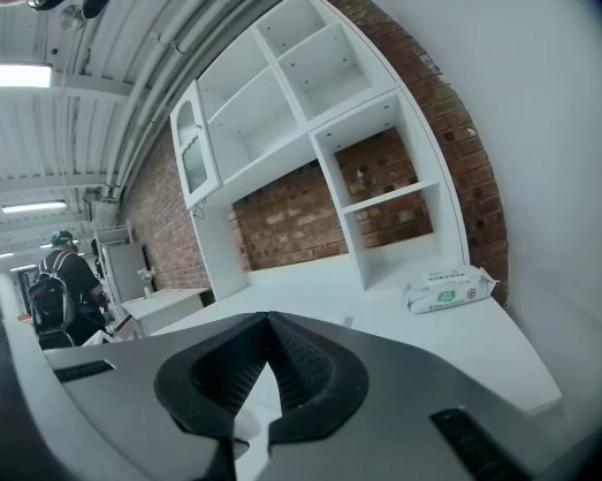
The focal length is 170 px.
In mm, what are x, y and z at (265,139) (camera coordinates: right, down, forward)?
(-165, -495, 756)

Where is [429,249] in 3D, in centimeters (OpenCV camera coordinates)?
(44.7, 3.6, 54.9)

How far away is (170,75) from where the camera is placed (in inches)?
32.43

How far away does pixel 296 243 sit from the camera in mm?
879

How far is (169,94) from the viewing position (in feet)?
3.046

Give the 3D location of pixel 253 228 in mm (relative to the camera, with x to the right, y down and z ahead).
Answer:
(-272, -68, 973)

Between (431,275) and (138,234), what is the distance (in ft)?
10.172

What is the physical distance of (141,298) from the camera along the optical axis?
4.354 feet

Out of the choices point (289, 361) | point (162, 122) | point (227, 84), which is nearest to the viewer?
point (289, 361)

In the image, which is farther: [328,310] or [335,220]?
[335,220]

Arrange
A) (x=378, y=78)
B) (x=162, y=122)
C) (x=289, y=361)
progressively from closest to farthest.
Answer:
(x=289, y=361), (x=378, y=78), (x=162, y=122)

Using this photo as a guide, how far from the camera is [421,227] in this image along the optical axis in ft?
2.075

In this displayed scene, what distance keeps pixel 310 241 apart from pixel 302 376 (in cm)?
77.3

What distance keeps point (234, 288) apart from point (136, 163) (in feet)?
7.573

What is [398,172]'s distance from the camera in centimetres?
62.6

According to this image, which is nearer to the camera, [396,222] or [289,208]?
[396,222]

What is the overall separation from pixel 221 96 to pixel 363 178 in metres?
0.889

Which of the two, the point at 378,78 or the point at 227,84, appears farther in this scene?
the point at 227,84

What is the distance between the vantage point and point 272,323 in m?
0.100

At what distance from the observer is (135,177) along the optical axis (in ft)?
5.676

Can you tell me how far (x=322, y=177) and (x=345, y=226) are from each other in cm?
37.8

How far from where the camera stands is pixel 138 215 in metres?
1.812

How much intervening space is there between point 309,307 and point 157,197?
1.952 metres
